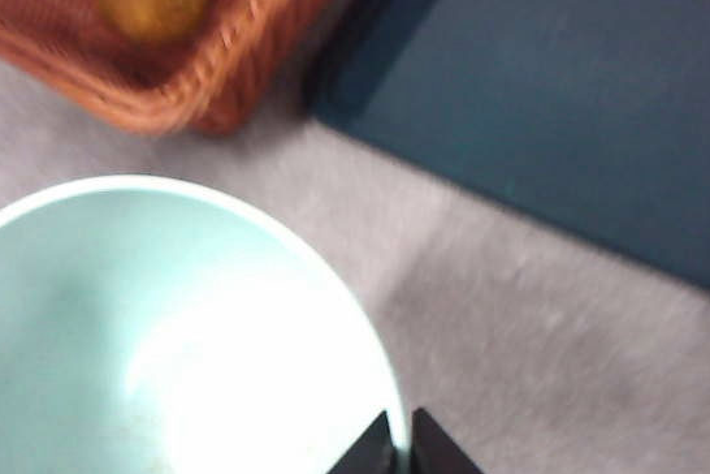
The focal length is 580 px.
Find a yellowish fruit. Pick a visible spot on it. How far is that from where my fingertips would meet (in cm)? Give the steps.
Where the fingertips would meet: pixel (405, 429), depth: about 12.3 cm
Yellowish fruit: pixel (157, 4), depth: about 31.2 cm
Forward = object depth - fingertip depth = 31.2 - 12.3 = 18.9 cm
Right of the fingertips: about -12.9 cm
Down from the fingertips: about -18.0 cm
Straight-line distance = sqrt(forward^2 + right^2 + down^2) = sqrt(18.9^2 + (-12.9)^2 + (-18.0)^2) = 29.1 cm
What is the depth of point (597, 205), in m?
0.258
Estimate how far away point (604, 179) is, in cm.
26.1
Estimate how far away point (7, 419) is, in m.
0.142
